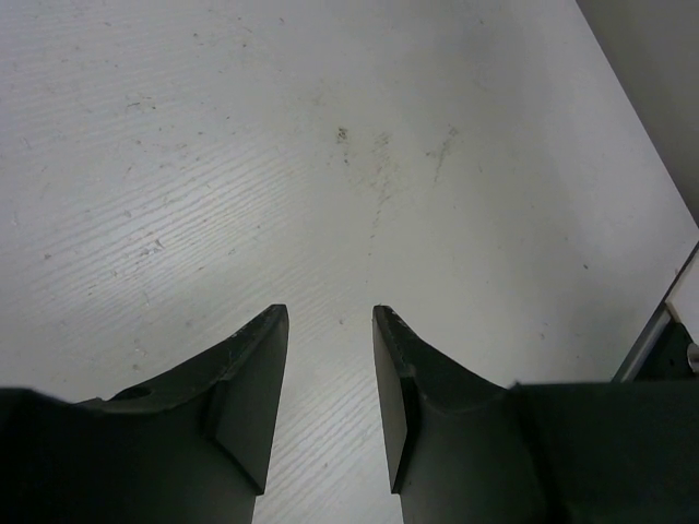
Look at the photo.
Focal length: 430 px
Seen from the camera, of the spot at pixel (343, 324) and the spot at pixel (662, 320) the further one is the spot at pixel (662, 320).
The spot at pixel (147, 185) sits 0.203 m from the camera.
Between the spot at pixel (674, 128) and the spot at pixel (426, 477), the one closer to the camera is the spot at pixel (426, 477).
